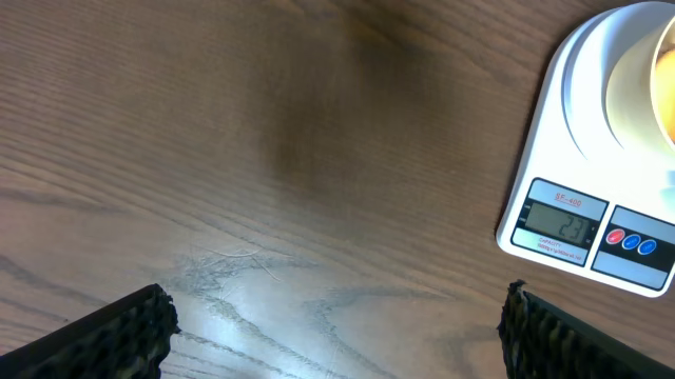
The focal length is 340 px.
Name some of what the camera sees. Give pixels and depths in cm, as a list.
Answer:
- scale (575, 116): 25.0 cm

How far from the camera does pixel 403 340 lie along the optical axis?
0.266 meters

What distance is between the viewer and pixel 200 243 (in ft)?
0.820

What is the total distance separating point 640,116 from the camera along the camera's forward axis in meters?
0.225

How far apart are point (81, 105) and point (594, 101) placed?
1.213 ft

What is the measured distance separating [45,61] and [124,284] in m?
0.168

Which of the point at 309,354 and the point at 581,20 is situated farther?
the point at 581,20

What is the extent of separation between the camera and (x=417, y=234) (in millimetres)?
268

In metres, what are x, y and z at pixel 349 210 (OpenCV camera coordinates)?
(0.007, 0.015, 0.263)

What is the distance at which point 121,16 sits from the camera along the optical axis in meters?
0.245

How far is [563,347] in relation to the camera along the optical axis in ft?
0.239

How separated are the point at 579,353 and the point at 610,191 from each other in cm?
25.5

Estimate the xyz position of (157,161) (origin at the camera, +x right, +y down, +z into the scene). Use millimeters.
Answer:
(-132, -21, 247)

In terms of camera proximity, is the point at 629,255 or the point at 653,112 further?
the point at 629,255

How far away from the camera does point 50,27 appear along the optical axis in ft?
0.787

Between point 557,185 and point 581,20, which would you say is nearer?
point 557,185

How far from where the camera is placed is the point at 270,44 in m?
0.257

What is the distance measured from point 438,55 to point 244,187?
18.4 cm
